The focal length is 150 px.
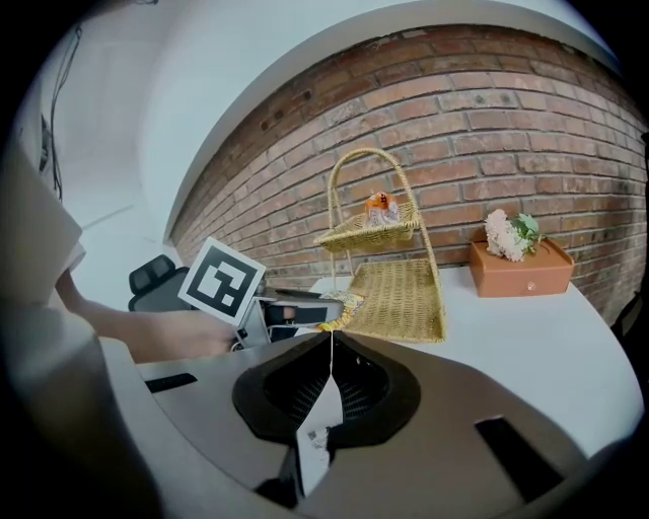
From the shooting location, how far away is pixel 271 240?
0.654 meters

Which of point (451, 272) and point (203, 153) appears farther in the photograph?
point (203, 153)

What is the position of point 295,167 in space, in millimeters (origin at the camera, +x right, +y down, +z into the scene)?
(-122, -302, 462)

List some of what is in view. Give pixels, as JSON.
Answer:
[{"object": "thin white paper tag", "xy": [323, 421]}]

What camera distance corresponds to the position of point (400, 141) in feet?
1.037

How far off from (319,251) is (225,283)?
45.4 cm

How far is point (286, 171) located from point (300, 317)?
0.498 m

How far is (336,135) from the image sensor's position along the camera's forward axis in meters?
0.369

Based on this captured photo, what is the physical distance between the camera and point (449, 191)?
12.51 inches

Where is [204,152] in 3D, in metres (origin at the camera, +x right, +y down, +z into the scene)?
(-0.550, -0.454, 0.466)

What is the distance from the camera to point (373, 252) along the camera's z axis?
0.485 metres

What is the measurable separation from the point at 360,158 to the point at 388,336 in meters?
0.430

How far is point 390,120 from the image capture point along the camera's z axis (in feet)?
0.977

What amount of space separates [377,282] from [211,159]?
0.977 m

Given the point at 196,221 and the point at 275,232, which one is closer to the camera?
the point at 275,232

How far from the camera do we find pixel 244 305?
127 mm

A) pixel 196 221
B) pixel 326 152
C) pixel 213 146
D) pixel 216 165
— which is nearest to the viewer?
pixel 326 152

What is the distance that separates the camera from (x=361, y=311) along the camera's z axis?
0.344 metres
